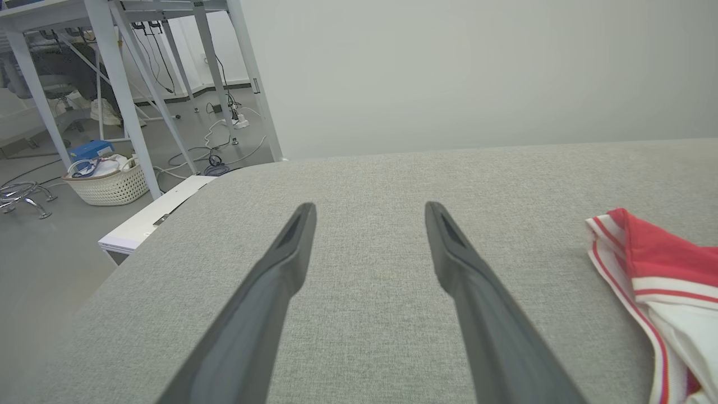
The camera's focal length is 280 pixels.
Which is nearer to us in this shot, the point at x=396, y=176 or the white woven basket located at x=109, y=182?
The point at x=396, y=176.
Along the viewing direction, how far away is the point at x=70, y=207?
Roughly 127.6 centimeters.
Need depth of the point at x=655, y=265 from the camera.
Roughly 18.6 centimeters.
